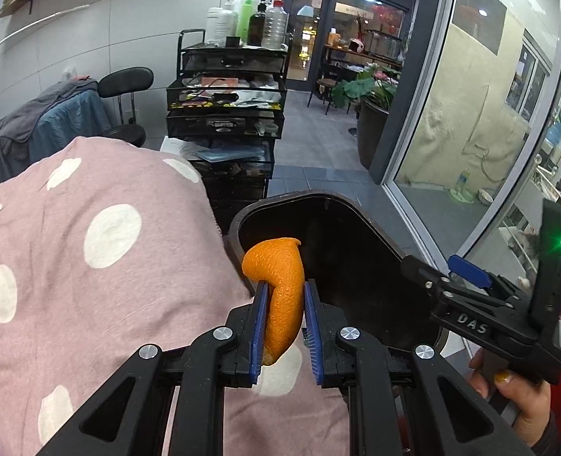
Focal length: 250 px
Verify: point (419, 216) has smaller depth from the camera than point (354, 144).
Answer: Yes.
State how much farther from the camera point (306, 107) is than point (234, 417). I need it in feet. Number only.
Answer: 10.0
how far point (234, 417) from point (354, 144)
I need it in feet. Number only.
Answer: 8.7
From where the camera sits, does point (428, 253) lie nearer than point (270, 133)?
Answer: No.
Need depth of point (274, 113) from the camera. I need it in feet. Number only.
Answer: 2.1
